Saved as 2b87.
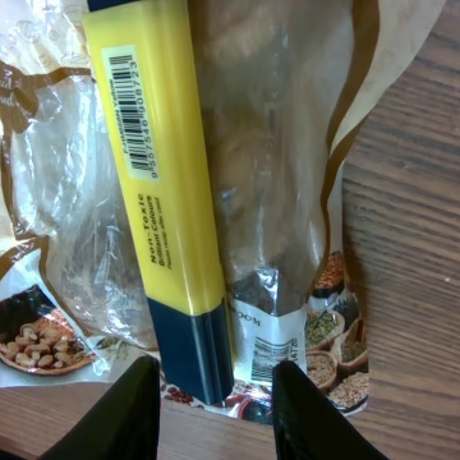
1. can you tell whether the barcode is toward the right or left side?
Left.
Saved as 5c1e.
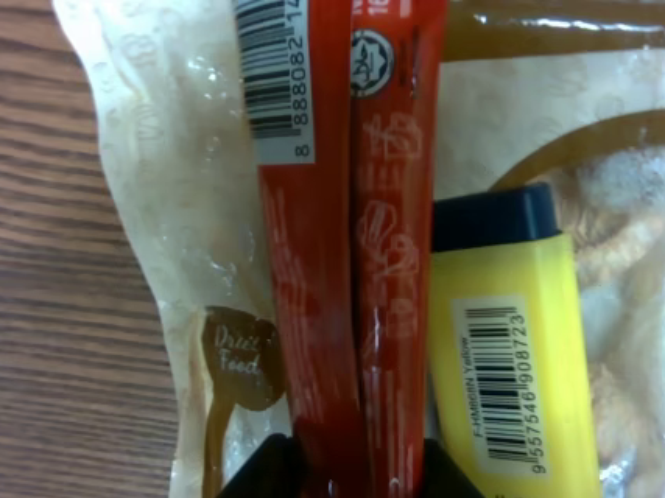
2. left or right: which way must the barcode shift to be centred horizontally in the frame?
Left.
